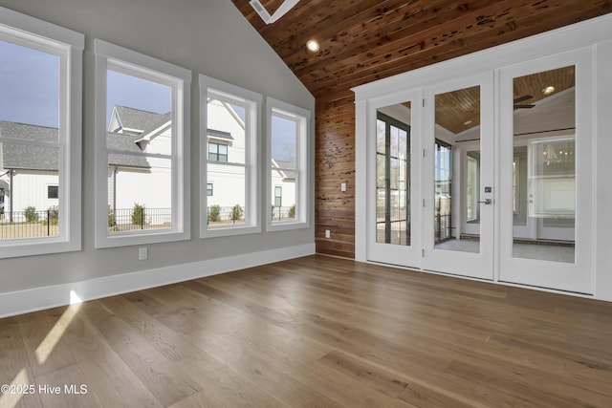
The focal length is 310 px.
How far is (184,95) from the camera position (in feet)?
11.9

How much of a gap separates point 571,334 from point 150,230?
3863 millimetres

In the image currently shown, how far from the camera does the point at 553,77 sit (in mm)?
3246

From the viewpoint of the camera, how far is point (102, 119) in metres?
2.99

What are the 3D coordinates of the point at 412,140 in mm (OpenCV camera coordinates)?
(1433, -848, 4227)

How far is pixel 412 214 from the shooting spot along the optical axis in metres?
4.25

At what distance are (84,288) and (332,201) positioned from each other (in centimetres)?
348

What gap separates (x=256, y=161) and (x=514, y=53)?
330 centimetres

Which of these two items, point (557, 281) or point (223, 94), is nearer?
point (557, 281)

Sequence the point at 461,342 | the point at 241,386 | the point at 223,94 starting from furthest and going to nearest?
the point at 223,94
the point at 461,342
the point at 241,386

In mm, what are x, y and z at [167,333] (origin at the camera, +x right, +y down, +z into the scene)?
(-971, 914, 2211)

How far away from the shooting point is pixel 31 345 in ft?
6.65

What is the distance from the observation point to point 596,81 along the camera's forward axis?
2.98 meters

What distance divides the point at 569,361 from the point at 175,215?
3.65m

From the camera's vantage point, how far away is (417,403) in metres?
1.47

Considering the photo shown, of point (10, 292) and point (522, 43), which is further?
point (522, 43)

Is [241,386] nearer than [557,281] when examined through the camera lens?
Yes

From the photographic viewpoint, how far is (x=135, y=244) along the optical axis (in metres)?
3.25

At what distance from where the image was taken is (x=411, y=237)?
4.27m

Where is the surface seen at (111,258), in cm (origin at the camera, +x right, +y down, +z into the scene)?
(-191, 54, 309)

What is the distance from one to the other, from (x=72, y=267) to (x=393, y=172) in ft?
12.7

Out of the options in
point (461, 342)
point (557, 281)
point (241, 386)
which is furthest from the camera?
point (557, 281)

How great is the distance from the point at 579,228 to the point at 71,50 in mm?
5073
